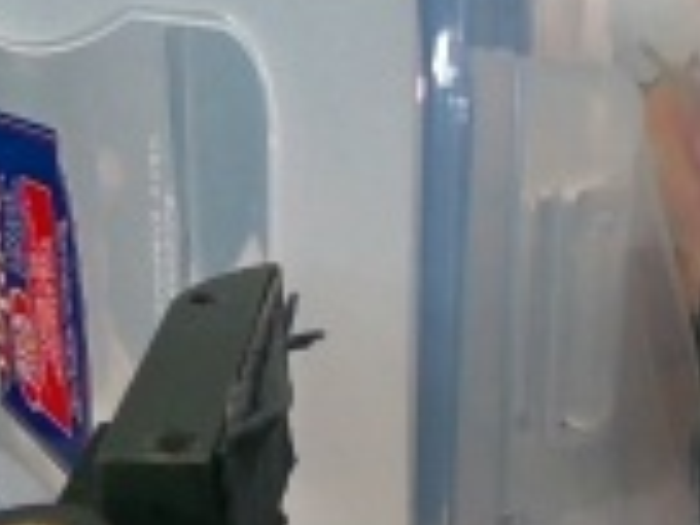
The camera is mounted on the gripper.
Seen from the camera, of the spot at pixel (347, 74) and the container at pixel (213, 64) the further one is the container at pixel (213, 64).
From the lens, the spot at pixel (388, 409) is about 9.2cm away.
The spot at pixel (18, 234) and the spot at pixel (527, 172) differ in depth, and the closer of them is the spot at pixel (527, 172).
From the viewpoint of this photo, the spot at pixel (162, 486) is 7.0cm away.
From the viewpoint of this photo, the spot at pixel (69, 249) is 19.3cm away.
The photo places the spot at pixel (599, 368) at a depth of 8.8cm.
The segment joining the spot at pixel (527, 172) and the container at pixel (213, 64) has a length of 5.8cm.
